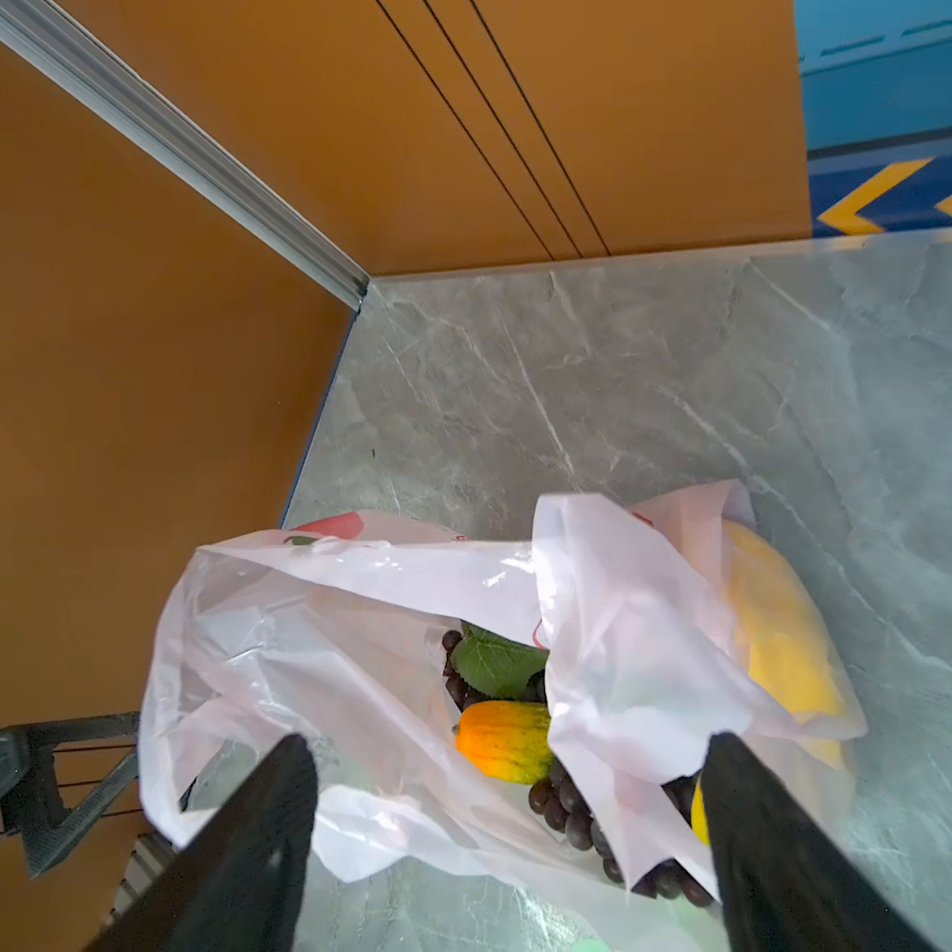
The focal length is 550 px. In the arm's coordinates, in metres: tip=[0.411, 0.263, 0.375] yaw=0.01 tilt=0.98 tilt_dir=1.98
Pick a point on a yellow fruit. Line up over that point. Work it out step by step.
Yellow fruit: pixel (777, 644)
Spot straight below the gripper: (779, 728)
Gap right in the picture ≈ 0.015 m
Gap up in the picture ≈ 0.045 m
Picture right, in the arm's axes = (cos(yaw), sin(yaw)) = (cos(0.01), sin(0.01)) = (1.000, 0.010)
Picture up, in the arm's axes = (-sin(yaw), cos(yaw)) = (-0.010, 1.000)
Move = gap right · picture right + gap up · picture up = 0.015 · (1.000, 0.010) + 0.045 · (-0.010, 1.000) = (0.015, 0.045) m
Target = tip + move = (0.411, 0.263) + (0.015, 0.045) = (0.426, 0.308) m
Distance to move = √(0.015² + 0.045²) = 0.047 m
Already lined up (within 0.02 m)? 0.047 ≥ 0.02, so no
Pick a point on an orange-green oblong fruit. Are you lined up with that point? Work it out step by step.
Orange-green oblong fruit: pixel (506, 740)
Spot straight below the gripper: (779, 728)
Gap right in the picture ≈ -0.152 m
Gap up in the picture ≈ -0.008 m
Picture right, in the arm's axes = (cos(yaw), sin(yaw)) = (cos(0.01), sin(0.01)) = (1.000, 0.010)
Picture up, in the arm's axes = (-sin(yaw), cos(yaw)) = (-0.010, 1.000)
Move = gap right · picture right + gap up · picture up = -0.152 · (1.000, 0.010) + (-0.008) · (-0.010, 1.000) = (-0.152, -0.010) m
Target = tip + move = (0.411, 0.263) + (-0.152, -0.010) = (0.259, 0.253) m
Distance to move = √((-0.152)² + (-0.010)²) = 0.152 m
Lined up (within 0.02 m)? 0.152 ≥ 0.02, so no
